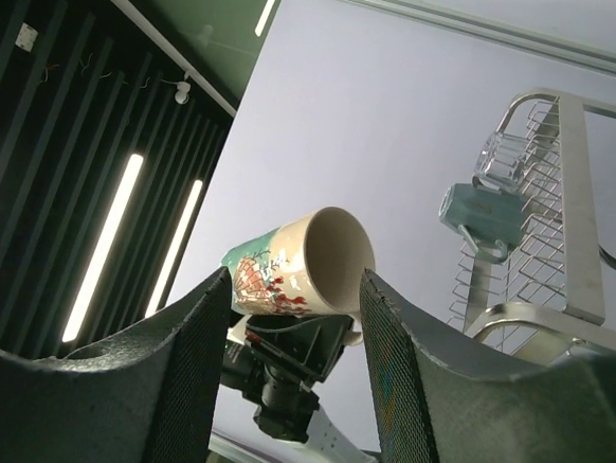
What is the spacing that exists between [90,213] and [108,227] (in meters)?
0.19

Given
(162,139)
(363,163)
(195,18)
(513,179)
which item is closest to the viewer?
(513,179)

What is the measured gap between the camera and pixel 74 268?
2.21 meters

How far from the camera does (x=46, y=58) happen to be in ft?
5.32

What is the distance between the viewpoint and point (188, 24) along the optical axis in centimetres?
215.4

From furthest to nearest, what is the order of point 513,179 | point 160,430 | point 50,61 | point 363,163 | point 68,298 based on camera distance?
point 68,298, point 50,61, point 363,163, point 513,179, point 160,430

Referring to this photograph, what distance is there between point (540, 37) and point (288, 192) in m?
0.60

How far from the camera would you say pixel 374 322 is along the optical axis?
0.375ft

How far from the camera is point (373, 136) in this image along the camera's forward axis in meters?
0.88

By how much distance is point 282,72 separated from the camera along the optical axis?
91.2cm

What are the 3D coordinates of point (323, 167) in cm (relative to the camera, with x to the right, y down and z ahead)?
(3.3, -13.7, 89.0)

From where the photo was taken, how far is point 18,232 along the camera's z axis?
6.086ft

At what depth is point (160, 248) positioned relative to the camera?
9.605 ft

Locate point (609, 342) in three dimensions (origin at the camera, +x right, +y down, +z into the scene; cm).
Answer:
(22.8, 8.4, 31.4)

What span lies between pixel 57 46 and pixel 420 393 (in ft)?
7.01

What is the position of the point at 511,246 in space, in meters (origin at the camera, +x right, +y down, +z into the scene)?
(0.285, 0.021, 0.581)

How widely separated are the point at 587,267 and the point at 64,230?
2.23 m

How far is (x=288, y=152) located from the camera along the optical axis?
2.963ft

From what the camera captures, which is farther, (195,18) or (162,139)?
(162,139)

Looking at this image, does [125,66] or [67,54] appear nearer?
[67,54]

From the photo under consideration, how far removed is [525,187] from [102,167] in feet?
6.93

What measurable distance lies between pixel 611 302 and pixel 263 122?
2.588 ft
